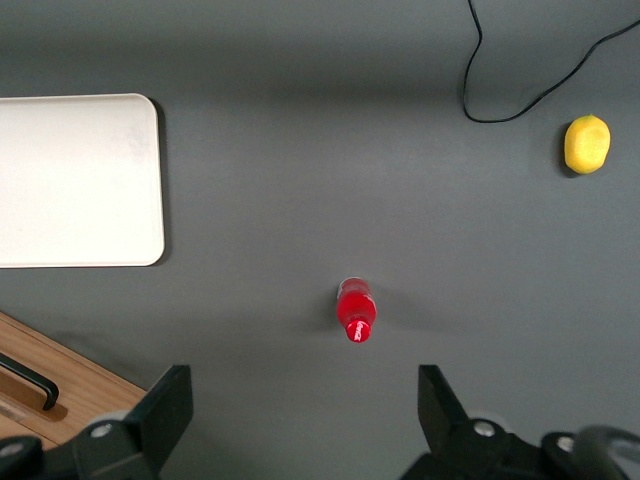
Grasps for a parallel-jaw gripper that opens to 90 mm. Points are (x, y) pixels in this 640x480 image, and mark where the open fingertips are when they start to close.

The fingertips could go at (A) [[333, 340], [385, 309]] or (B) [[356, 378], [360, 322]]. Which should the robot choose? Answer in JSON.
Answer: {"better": "A", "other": "finger_hits_object"}

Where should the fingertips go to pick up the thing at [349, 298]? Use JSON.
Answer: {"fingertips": [[336, 300], [380, 343]]}

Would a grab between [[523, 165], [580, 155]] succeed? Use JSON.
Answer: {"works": false, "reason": "finger_hits_object"}

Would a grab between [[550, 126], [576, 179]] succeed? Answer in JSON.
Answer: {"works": false, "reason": "slips"}

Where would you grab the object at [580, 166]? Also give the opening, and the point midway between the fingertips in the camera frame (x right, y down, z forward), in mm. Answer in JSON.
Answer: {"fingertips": [[568, 118], [589, 174]], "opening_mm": 90, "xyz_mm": [380, -140, 571]}

